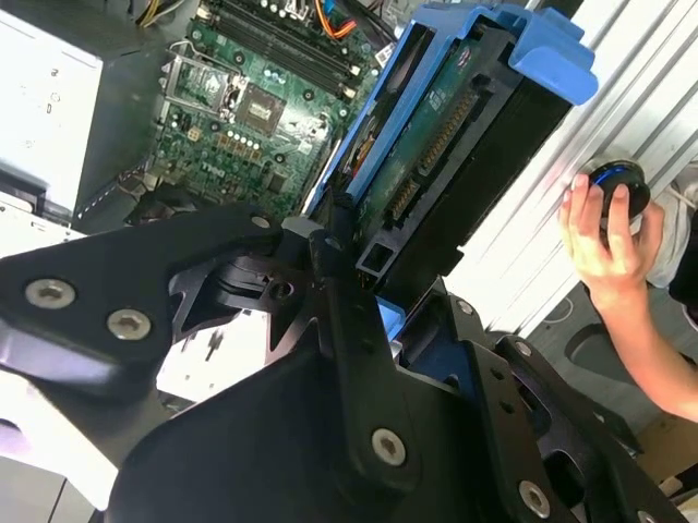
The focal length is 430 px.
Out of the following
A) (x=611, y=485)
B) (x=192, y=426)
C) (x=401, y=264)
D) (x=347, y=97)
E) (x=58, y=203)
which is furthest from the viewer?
(x=347, y=97)

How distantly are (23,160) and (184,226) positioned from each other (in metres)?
0.329

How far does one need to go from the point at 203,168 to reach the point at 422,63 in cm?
39.4

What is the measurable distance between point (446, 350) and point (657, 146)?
0.498 meters

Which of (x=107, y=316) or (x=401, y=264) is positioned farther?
(x=401, y=264)

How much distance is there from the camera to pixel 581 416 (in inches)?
3.94

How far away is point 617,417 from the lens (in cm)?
189.4

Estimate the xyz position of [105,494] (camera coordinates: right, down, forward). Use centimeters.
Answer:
(-3.4, 3.3, 6.0)

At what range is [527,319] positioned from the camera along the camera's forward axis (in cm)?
60.1

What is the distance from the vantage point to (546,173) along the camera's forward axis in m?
0.490

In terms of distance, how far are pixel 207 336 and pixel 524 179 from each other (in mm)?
471

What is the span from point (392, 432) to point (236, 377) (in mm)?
660

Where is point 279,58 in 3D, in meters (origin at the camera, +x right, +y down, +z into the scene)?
(-0.064, -0.193, 0.414)

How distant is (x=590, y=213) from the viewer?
450mm

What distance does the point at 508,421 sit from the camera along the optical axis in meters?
0.081

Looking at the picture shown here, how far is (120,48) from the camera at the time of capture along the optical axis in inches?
12.81

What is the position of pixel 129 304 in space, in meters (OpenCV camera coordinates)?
(-0.035, 0.007, 0.069)

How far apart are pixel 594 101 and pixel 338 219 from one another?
43.4 centimetres

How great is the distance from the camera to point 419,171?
4.35 inches

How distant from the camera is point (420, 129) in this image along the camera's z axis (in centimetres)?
11.7

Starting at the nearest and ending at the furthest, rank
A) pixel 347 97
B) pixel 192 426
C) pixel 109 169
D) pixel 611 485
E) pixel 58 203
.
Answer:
pixel 192 426 < pixel 611 485 < pixel 58 203 < pixel 109 169 < pixel 347 97

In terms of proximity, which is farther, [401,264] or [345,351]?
[401,264]

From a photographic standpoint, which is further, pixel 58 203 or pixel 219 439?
pixel 58 203
